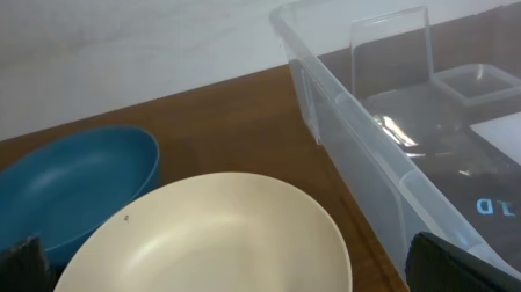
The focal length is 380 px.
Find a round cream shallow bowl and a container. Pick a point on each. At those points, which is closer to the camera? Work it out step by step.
Round cream shallow bowl: pixel (219, 256), depth ≈ 31.3 cm
Container: pixel (446, 53), depth ≈ 46.5 cm
Depths: 31.3 < 46.5
Closer: round cream shallow bowl
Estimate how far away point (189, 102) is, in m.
0.583
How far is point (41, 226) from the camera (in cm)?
40.7
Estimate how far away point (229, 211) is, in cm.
32.8
